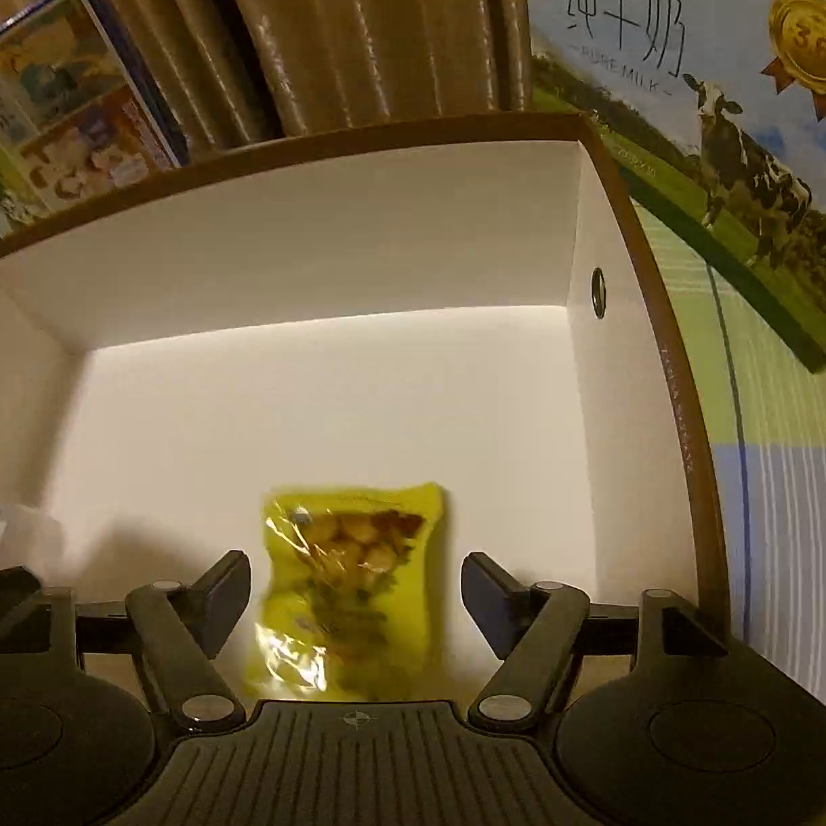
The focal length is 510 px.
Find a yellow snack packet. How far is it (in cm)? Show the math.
Location: (343, 615)
Endpoints: (271, 583), (426, 597)
Size in pixels = sqrt((426 - 271)**2 + (597 - 583)**2) = 156 px
Physical size ~ 6.5 cm
Distance = focal length * physical size / size in pixels = 510 * 6.5 / 156 = 21.2 cm
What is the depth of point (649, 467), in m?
0.13
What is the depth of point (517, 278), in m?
0.23
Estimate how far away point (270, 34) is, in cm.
93.6
